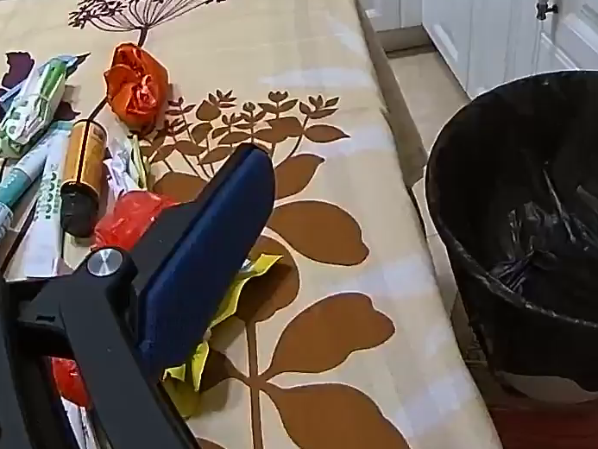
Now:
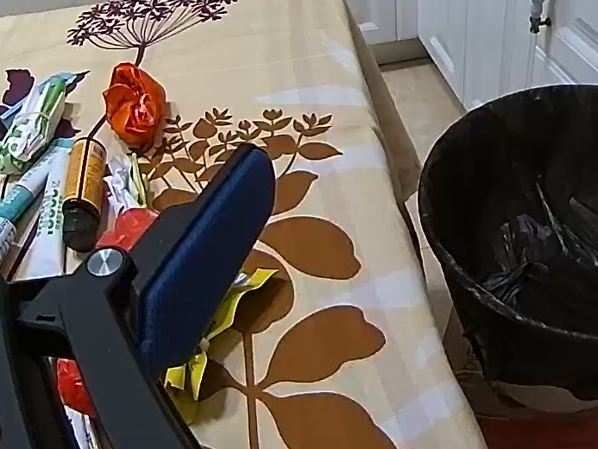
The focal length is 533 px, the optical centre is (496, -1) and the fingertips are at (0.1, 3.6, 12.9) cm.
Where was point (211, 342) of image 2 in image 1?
[214, 330]
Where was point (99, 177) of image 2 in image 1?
[99, 160]
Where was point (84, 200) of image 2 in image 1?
[83, 184]
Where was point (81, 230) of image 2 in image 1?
[79, 214]
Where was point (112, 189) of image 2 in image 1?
[112, 172]
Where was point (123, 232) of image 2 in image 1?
[122, 216]
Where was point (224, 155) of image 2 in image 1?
[228, 141]
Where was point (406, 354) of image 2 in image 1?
[415, 343]
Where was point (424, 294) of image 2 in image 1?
[433, 280]
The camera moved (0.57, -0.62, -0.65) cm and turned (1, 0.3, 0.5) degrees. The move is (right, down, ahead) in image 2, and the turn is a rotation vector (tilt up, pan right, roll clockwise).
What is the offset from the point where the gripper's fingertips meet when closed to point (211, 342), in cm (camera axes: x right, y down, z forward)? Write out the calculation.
Match in image 1: (214, 330)
Lens distortion: too large to triangulate
Depth by eye ≈ 17.2 cm
Right of the camera ≈ -12.4 cm
Down from the camera ≈ 15.0 cm
Offset = (right, down, depth) − fingertips = (-12.4, 15.0, 17.2) − (0.1, 3.6, 12.9) = (-12.5, 11.4, 4.3) cm
Between the fingers? no
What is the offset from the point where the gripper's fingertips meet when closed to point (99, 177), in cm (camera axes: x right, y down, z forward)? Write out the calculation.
Match in image 1: (99, 160)
Lens distortion: too large to triangulate
Depth by eye ≈ 22.7 cm
Right of the camera ≈ -22.5 cm
Down from the camera ≈ 10.1 cm
Offset = (right, down, depth) − fingertips = (-22.5, 10.1, 22.7) − (0.1, 3.6, 12.9) = (-22.6, 6.5, 9.8) cm
Between the fingers? no
